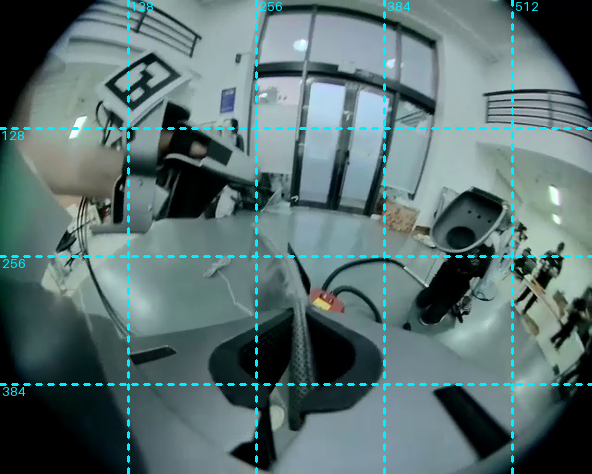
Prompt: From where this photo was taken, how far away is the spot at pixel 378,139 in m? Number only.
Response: 1.97

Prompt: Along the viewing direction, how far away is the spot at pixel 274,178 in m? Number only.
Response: 2.62

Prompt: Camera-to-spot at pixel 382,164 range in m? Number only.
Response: 2.16

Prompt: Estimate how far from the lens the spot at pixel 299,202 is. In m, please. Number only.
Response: 2.71

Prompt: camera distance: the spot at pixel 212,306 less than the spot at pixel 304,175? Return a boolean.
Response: True

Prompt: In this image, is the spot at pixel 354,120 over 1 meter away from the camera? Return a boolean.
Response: True

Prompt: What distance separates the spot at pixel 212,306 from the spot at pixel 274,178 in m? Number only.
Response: 2.43

